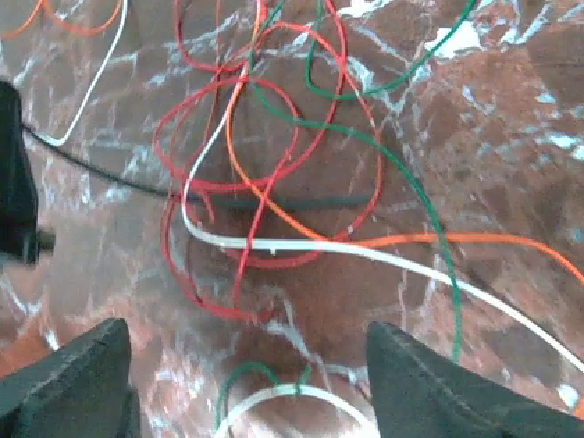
- Give me the depth of the point at (412,345).
a: 65 millimeters
b: 117 millimeters
- b
- Give me the range from the camera to the point at (118,185).
a: 719 millimeters
b: 336 millimeters
c: 492 millimeters
d: 1051 millimeters
- b
- Need the farther of the point at (533,324) and the point at (428,104) from the camera.
a: the point at (428,104)
b: the point at (533,324)
- a
- depth of the point at (307,107)
a: 2434 millimeters
b: 271 millimeters
c: 1170 millimeters
d: 563 millimeters
- b
- Which is farther from the spot the photo was taken from, the point at (530,288) or the point at (64,396)?
a: the point at (64,396)
b: the point at (530,288)
- b
